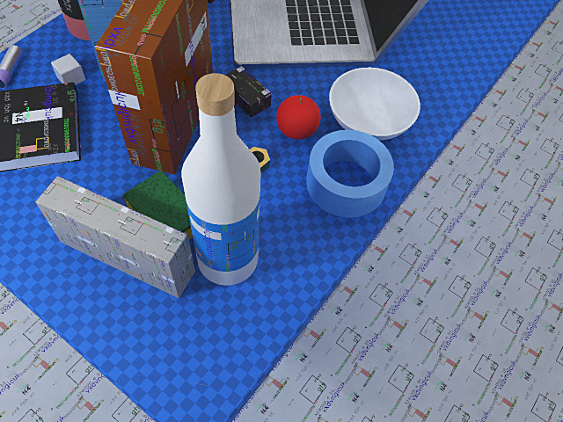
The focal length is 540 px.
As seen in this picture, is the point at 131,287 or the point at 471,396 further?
the point at 471,396

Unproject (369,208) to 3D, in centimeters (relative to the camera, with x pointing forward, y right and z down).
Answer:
(71.3, 11.7, -0.3)

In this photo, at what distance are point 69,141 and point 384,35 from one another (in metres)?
0.50

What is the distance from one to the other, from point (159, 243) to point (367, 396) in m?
0.88

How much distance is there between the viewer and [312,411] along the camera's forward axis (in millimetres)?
1259

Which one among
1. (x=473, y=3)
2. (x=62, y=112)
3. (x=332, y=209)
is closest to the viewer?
(x=332, y=209)

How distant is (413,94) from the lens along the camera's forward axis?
788mm

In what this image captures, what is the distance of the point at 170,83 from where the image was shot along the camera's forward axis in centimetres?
63.3

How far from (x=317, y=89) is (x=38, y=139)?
16.12 inches

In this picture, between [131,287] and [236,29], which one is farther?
[236,29]

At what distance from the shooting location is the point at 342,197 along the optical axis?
68.0cm

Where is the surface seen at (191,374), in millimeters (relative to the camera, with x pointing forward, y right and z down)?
(603, -101, 182)

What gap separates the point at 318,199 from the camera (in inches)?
28.18

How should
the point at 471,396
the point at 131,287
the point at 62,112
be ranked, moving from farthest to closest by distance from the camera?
the point at 471,396, the point at 62,112, the point at 131,287

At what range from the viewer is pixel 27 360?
1285 millimetres

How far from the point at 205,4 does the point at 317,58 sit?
22.6 cm

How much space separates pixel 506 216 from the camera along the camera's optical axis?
1.57 metres

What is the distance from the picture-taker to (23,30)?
186.1cm

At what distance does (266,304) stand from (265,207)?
138mm

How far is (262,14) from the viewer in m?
0.90

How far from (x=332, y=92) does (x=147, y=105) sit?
284mm

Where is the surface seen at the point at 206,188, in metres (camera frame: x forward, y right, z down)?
(0.492, -0.069, -0.020)
